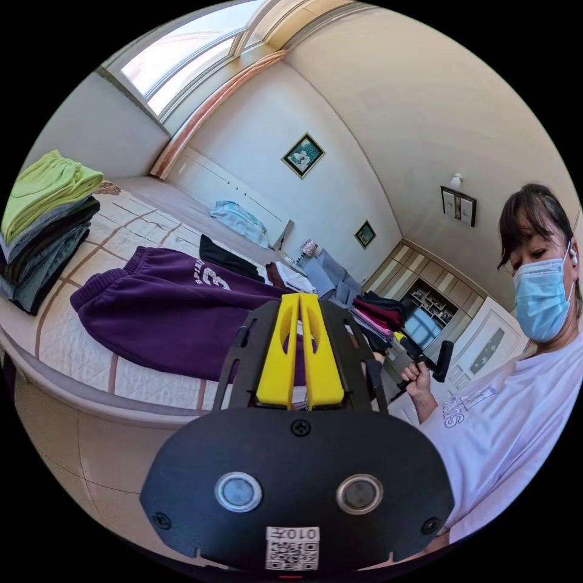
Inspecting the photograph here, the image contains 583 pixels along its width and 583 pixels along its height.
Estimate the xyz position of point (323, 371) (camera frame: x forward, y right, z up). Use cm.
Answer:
(7.2, 1.3, -3.3)

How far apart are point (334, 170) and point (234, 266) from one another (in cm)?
241.7

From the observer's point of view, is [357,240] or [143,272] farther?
[357,240]

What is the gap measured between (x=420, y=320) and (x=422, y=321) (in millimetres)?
66

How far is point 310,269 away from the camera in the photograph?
2.72m

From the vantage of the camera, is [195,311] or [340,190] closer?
[195,311]

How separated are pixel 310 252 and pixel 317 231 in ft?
1.29

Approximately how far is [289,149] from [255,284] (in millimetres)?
2127

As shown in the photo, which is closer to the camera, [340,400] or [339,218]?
[340,400]

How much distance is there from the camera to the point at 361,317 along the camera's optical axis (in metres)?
0.91

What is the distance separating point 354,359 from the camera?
7.5 cm

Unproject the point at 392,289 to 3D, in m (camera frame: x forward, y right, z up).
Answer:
(3.664, 2.329, 0.201)

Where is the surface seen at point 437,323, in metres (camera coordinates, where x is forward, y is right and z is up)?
(2.979, 3.210, -0.584)

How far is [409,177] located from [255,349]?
3.09m

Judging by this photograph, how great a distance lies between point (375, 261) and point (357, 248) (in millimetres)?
824

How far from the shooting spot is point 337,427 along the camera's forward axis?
0.05 m

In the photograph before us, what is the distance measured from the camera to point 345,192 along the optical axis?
7.863ft

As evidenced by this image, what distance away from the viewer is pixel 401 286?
3534mm

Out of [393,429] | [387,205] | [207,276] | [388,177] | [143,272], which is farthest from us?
[387,205]

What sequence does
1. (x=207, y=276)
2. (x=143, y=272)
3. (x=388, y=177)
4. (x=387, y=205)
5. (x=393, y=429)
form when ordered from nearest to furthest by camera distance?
(x=393, y=429)
(x=143, y=272)
(x=207, y=276)
(x=388, y=177)
(x=387, y=205)

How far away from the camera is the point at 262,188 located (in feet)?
6.32

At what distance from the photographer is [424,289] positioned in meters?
3.37

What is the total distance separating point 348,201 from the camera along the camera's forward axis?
8.286 ft
